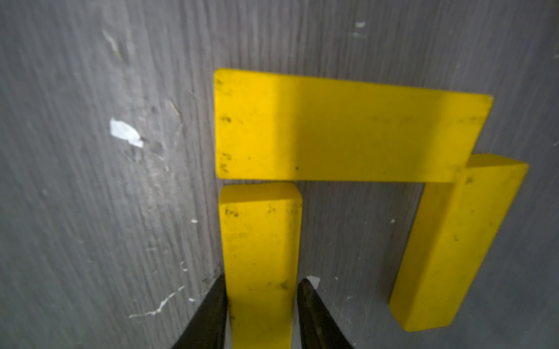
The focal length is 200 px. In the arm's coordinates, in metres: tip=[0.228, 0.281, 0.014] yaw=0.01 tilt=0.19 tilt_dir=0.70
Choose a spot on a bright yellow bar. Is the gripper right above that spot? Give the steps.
Bright yellow bar: at (463, 208)
Where the gripper would land: (273, 287)
Offset right in the image ~ 0.074 m
Offset up in the image ~ 0.042 m
Image right, in the arm's axes = (cos(yaw), sin(yaw)) = (cos(0.01), sin(0.01)) = (1.000, 0.010)
Image up, in the arm's axes = (-sin(yaw), cos(yaw)) = (-0.010, 1.000)
Move = offset right * image right + offset up * image up = 0.074 * (1.000, 0.010) + 0.042 * (-0.010, 1.000) = (0.074, 0.043) m
Goal = tip + move = (0.228, 0.281) + (0.074, 0.043) = (0.302, 0.324) m
Distance to move = sqrt(0.074**2 + 0.043**2) = 0.086 m
Lined up (within 0.02 m)? 0.086 >= 0.02, so no
